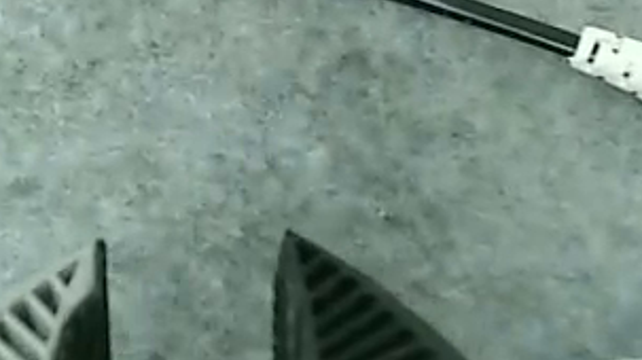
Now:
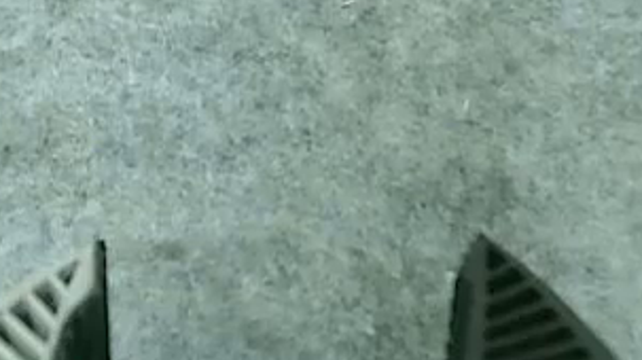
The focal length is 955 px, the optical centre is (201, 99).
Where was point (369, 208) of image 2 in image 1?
[225, 110]
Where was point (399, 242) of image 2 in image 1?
[259, 139]
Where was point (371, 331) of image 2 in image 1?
[240, 232]
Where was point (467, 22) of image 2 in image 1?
out of view
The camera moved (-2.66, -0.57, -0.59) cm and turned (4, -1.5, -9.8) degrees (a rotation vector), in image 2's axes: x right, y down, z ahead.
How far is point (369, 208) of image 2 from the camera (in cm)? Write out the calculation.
In image 1: (225, 110)
Lens distortion: small
Corrected for the turn = (225, 110) rotated by (-4, 1.5, 9.8) degrees = (242, 183)
Disparity in x = 242 - 369 = -127 px
Pixels from centre = 242 - 201 = 41 px
Depth = (focal length * move right - pixels from centre * move ahead) / disparity = (955 * (-2.66) - 41 * (-0.59)) / (-127) = (-2540.3 - (-24.19)) / (-127) = -2516.11 / (-127) = 19.8 cm
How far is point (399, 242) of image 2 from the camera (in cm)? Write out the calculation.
In image 1: (259, 139)
Lens distortion: small
Corrected for the turn = (259, 139) rotated by (-4, 1.5, 9.8) degrees = (271, 217)
Disparity in x = 271 - 399 = -128 px
Pixels from centre = 271 - 201 = 70 px
Depth = (focal length * move right - pixels from centre * move ahead) / disparity = (955 * (-2.66) - 70 * (-0.59)) / (-128) = (-2540.3 - (-41.3)) / (-128) = -2499 / (-128) = 19.5 cm
